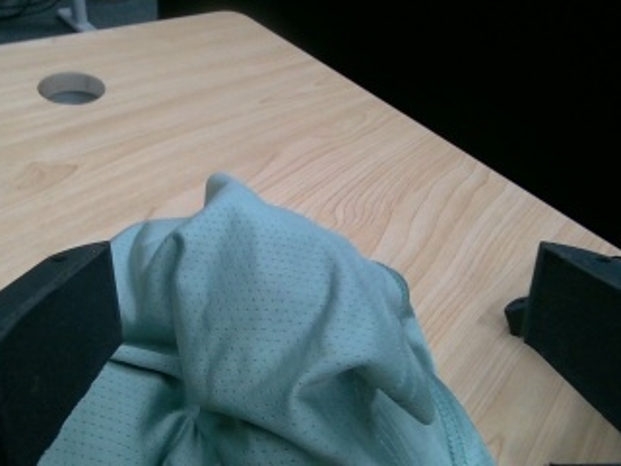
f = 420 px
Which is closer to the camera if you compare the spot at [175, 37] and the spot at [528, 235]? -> The spot at [528, 235].
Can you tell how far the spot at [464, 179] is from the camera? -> 375 millimeters.
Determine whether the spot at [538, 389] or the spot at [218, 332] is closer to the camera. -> The spot at [218, 332].
